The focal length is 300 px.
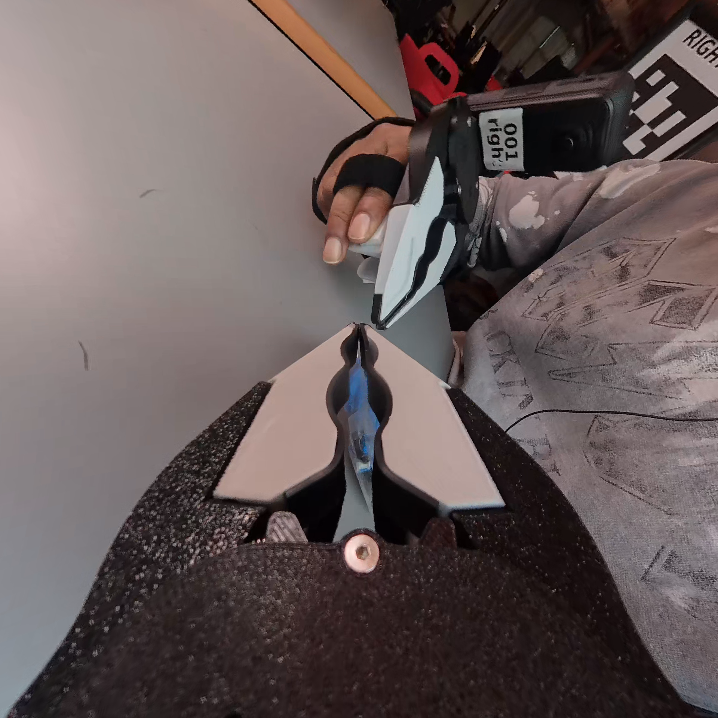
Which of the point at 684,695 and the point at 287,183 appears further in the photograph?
the point at 287,183

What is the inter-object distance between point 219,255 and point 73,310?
0.093 metres

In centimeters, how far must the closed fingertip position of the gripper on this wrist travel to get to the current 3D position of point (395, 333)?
15.7

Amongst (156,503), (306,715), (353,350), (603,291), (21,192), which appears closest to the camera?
(306,715)

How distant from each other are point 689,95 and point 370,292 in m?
0.716

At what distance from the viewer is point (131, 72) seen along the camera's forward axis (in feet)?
0.790

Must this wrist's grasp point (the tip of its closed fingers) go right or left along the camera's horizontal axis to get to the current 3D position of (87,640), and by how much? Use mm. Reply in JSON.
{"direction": "left", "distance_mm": 41}

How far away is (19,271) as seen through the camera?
0.141 metres

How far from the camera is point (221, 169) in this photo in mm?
256

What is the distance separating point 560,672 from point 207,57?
49.0 centimetres

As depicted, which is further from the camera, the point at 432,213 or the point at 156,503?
the point at 432,213

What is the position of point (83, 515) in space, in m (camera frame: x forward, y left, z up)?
(0.119, 0.109, -0.062)

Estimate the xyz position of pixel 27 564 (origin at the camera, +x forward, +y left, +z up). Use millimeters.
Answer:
(106, 117, -72)

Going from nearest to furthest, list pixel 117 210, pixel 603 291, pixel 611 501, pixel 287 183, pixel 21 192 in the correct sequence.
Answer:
pixel 21 192, pixel 117 210, pixel 611 501, pixel 603 291, pixel 287 183

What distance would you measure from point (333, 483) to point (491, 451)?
4.0cm

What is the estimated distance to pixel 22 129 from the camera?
17.0cm

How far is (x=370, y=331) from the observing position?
0.419ft

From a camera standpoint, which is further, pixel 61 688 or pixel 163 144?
pixel 163 144

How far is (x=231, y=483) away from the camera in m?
0.067

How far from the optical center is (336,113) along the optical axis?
46.7cm

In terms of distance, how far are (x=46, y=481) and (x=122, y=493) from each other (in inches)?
1.01

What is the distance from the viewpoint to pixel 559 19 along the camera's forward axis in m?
4.229

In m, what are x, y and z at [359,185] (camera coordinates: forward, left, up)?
(0.184, 0.000, 0.106)

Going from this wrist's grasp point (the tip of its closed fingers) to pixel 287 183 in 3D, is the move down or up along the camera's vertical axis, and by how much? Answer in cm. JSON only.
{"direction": "up", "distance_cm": 16.5}

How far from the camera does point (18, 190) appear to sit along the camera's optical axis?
0.511 feet

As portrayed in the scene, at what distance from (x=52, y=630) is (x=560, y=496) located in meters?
0.166

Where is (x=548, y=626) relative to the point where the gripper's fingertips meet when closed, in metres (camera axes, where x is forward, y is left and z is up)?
(-0.109, -0.028, -0.053)
